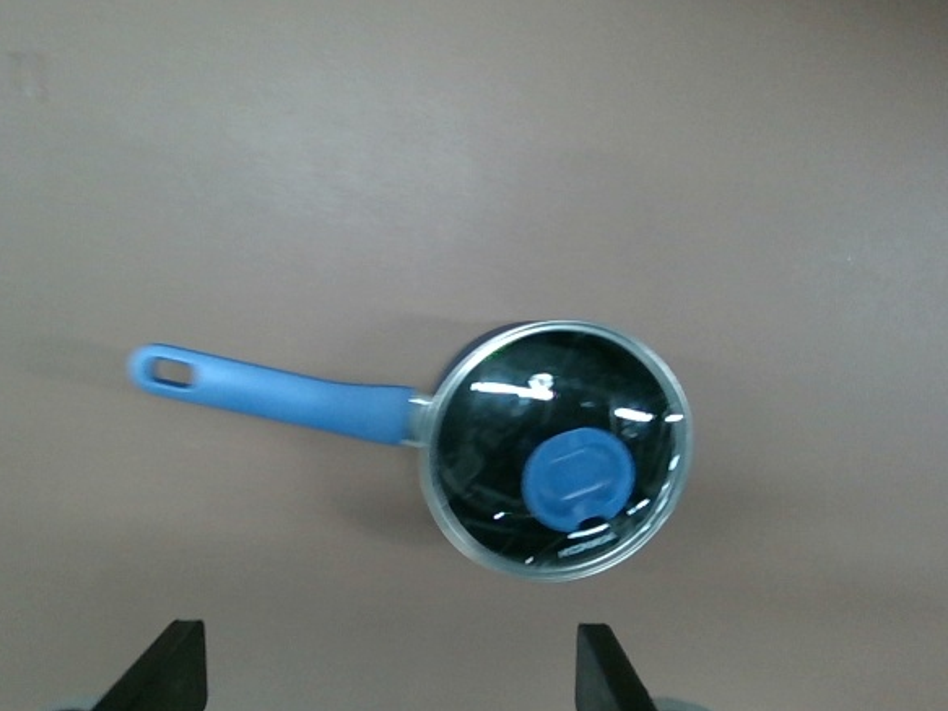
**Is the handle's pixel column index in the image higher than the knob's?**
no

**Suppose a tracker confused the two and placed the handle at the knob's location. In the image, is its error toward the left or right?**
right

